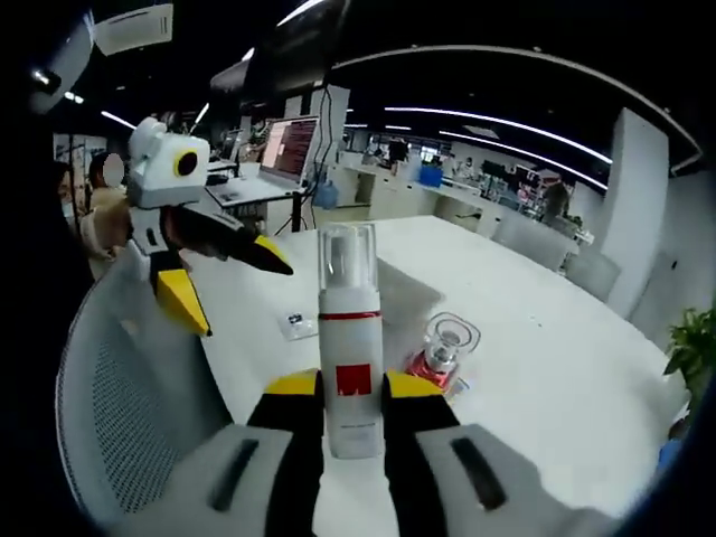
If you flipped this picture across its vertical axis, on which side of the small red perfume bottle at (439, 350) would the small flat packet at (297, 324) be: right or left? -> Right
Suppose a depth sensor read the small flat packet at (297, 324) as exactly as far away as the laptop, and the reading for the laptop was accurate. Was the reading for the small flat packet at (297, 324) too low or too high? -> Too high
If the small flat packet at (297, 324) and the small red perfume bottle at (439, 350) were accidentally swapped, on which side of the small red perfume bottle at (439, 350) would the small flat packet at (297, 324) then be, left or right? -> Right
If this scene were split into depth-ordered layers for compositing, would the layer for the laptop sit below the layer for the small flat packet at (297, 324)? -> Yes
